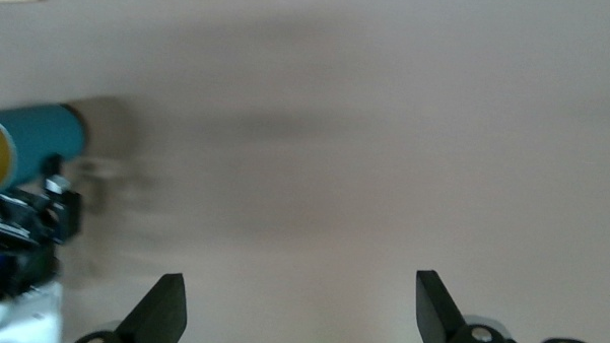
Q1. How far up or down in the gripper frame must the TCP shift to be aligned with the cup @ <41, 137>?
A1. Approximately 3 centimetres up.

Q2. Identify whether the cup @ <41, 137> is left or right of the gripper in the image.
A2. That's left.

Q3. Ignoring left-right and up-down, how far ahead of the fingers along the gripper's pointing direction is the cup @ <41, 137>?
A3. Roughly 26 centimetres.

